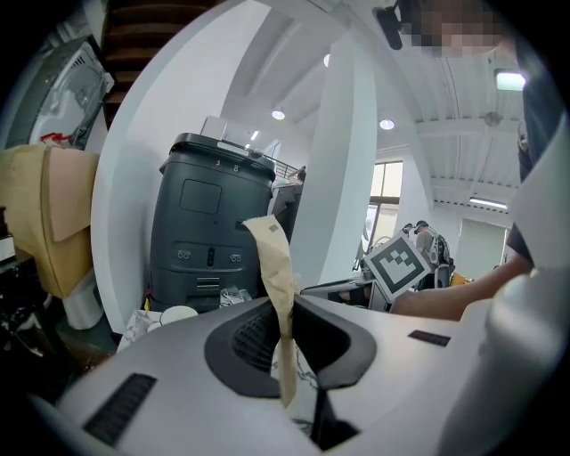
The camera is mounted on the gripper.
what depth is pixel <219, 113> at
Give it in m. It's about 2.01 meters away.
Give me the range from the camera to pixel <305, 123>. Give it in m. 4.50 meters.
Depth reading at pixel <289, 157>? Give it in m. Maybe 5.36 meters.
